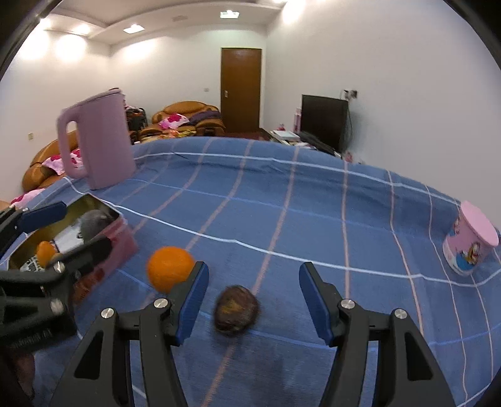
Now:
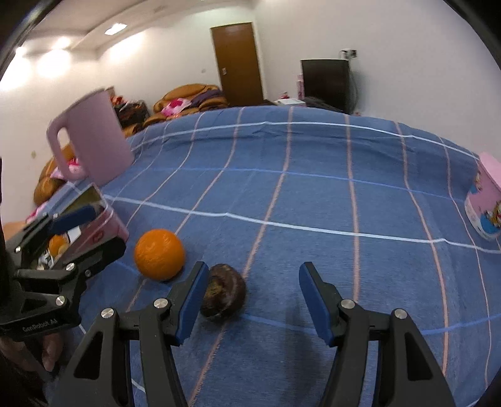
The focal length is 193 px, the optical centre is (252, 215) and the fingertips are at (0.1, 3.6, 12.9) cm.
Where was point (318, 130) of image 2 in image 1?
[319, 173]
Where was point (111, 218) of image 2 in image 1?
[125, 229]
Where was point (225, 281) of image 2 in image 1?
[241, 301]
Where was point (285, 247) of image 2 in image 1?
[287, 275]
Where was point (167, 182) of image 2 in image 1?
[173, 201]
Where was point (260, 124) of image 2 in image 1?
[267, 160]
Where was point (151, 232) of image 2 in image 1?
[166, 249]
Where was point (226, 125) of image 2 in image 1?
[234, 155]
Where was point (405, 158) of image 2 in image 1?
[393, 205]
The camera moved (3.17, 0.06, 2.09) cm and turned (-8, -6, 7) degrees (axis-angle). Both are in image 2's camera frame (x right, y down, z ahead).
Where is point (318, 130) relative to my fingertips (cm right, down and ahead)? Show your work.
Same point in image 1: (319, 173)
Lens distortion: too large to triangulate
Estimated depth: about 25.0 cm
Right of the camera: about 9.6 cm
Down from the camera: about -12.4 cm
From the fingertips = (right, down, depth) - fingertips = (9.6, -12.4, 25.0) - (0.1, 3.6, 12.9) = (9.5, -16.0, 12.1) cm
Is that point where the fingertips would close? no
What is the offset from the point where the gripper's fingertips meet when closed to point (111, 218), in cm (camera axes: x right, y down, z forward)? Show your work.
Same point in image 1: (125, 229)
Lens distortion: too large to triangulate
Estimated depth: about 17.0 cm
Right of the camera: about -15.5 cm
Down from the camera: about 0.4 cm
From the fingertips = (right, down, depth) - fingertips = (-15.5, 0.4, 17.0) - (0.1, 3.6, 12.9) = (-15.6, -3.2, 4.1) cm
Is that point where the fingertips would close? no
